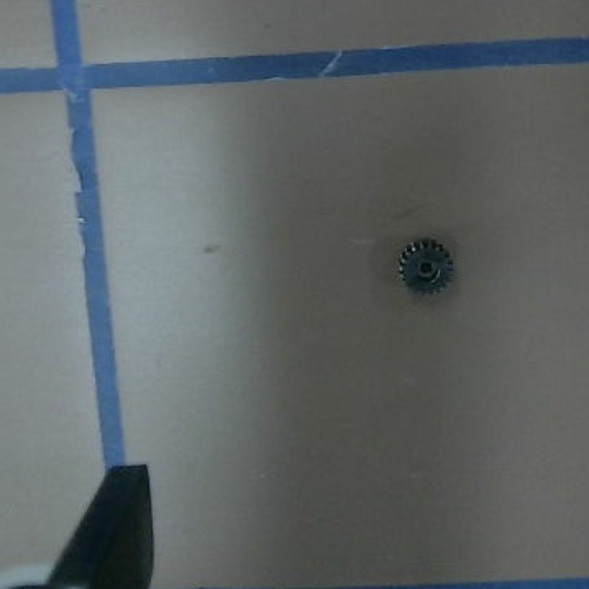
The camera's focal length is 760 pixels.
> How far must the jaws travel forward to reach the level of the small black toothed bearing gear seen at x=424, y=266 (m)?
0.156 m
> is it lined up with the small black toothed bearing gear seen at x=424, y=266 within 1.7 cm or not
nope
